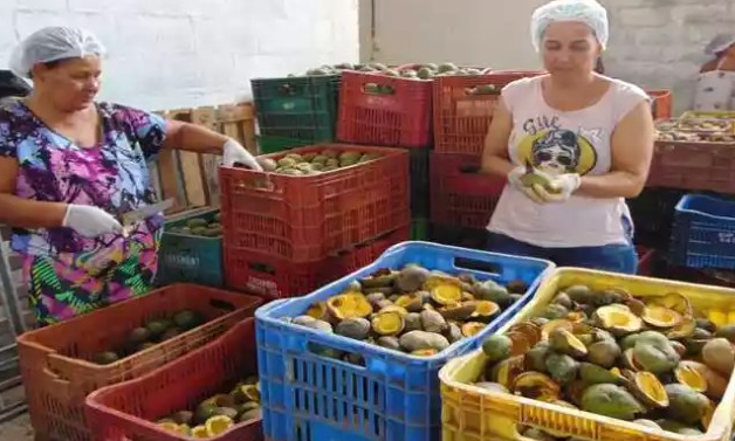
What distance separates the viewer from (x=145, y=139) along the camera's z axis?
7.45ft

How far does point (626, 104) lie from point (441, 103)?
0.77 m

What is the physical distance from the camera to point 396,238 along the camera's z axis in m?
2.49

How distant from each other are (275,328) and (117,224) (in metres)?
0.92

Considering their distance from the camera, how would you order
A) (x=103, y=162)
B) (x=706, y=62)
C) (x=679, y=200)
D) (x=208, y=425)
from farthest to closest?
1. (x=706, y=62)
2. (x=679, y=200)
3. (x=103, y=162)
4. (x=208, y=425)

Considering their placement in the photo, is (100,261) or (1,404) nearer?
(100,261)

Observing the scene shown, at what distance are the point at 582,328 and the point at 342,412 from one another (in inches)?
18.4

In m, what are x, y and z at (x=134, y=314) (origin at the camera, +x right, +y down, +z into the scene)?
(-0.76, 0.31, 2.26)

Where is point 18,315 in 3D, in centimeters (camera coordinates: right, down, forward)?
(-132, 36, 261)

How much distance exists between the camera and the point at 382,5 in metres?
6.83

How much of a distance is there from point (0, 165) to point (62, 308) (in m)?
0.48

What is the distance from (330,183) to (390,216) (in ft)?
1.28

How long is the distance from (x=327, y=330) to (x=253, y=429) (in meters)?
0.49

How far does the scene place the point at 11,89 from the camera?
8.09ft

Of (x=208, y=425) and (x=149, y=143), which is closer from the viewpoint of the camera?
(x=208, y=425)

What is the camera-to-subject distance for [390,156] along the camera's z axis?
7.84 feet

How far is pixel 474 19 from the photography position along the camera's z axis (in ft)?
20.8

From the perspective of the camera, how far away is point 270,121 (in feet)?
9.98

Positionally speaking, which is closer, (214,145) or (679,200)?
(214,145)

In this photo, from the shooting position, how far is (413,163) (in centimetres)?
272

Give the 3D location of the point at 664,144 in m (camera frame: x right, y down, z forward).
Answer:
(1.37, -0.35, 3.16)

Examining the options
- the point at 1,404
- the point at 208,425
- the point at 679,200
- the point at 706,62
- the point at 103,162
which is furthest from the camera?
the point at 706,62

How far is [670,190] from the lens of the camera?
3251 millimetres
